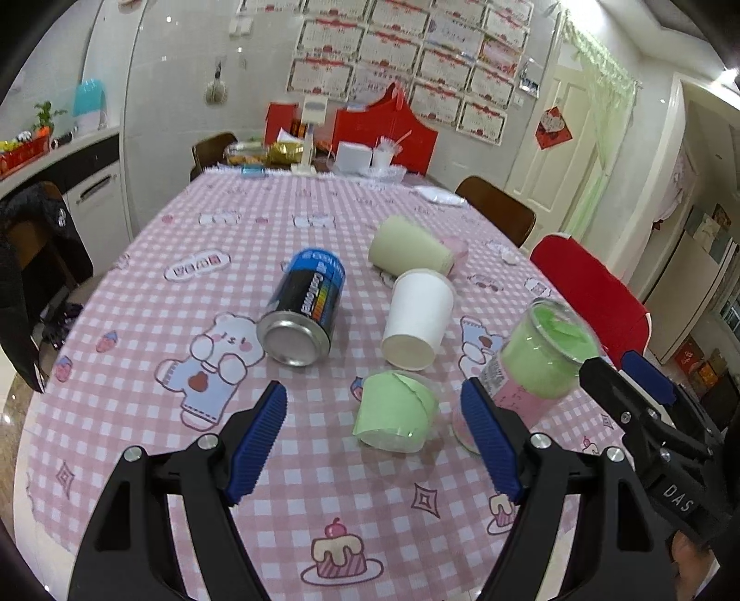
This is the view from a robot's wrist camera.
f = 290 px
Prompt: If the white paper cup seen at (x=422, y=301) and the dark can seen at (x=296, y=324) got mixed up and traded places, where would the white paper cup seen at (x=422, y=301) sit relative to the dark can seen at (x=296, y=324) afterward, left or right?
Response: Left

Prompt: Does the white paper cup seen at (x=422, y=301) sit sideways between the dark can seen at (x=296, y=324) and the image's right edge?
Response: Yes

